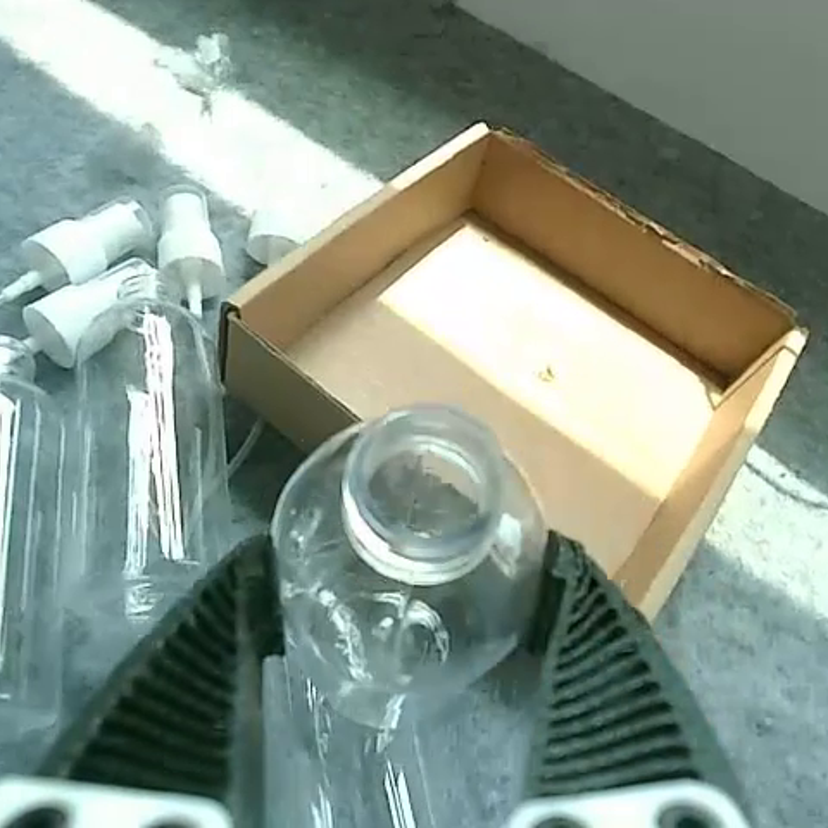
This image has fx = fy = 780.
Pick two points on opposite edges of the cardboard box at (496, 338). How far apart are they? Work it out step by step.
Physical size: about 14.8 cm
Edges: (313, 239), (738, 470)
Apparent size = sqrt((738 - 313)^2 + (470 - 239)^2) = 484 px
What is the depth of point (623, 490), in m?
0.263
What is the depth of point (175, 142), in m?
0.305
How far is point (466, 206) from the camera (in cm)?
31.7
